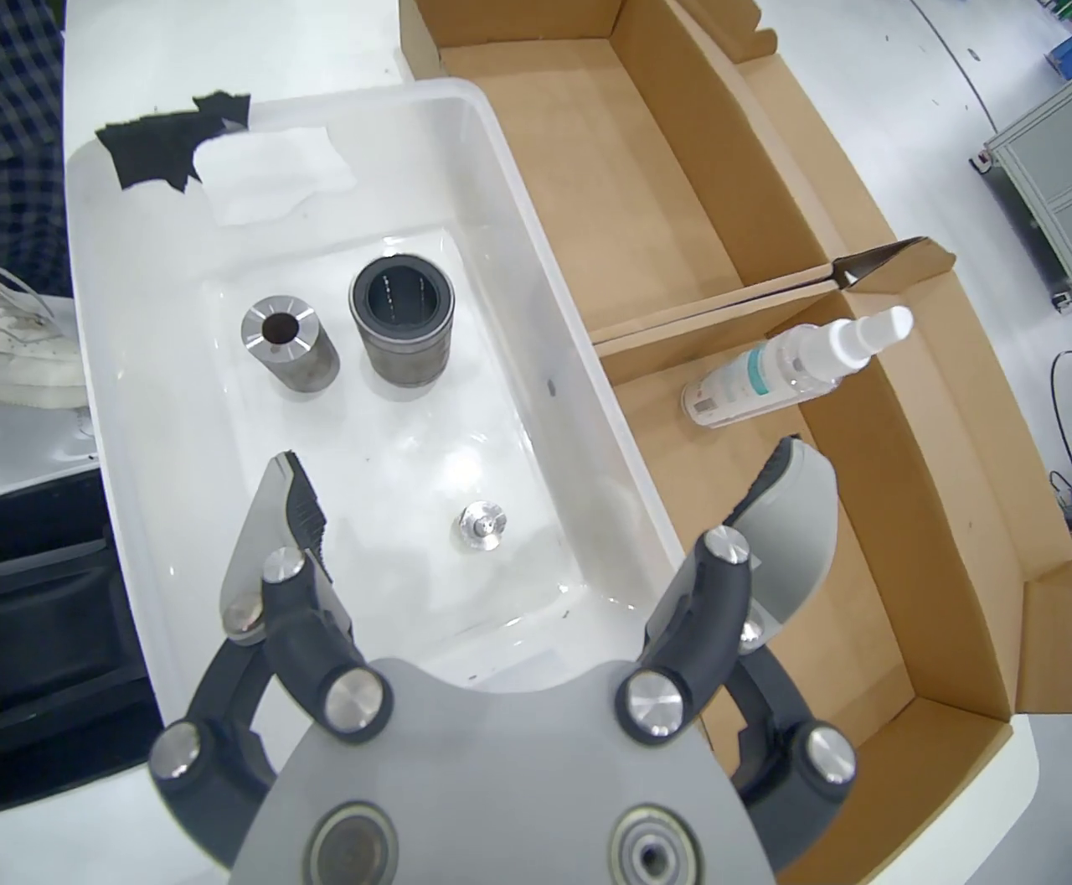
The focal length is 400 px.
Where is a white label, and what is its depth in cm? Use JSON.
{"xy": [272, 171], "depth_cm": 20.2}
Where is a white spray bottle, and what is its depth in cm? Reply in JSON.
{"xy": [788, 379], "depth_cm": 20.6}
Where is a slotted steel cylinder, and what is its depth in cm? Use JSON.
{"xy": [289, 344], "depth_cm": 20.2}
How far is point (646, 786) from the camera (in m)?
0.049
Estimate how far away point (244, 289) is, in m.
0.253
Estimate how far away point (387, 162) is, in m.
0.225
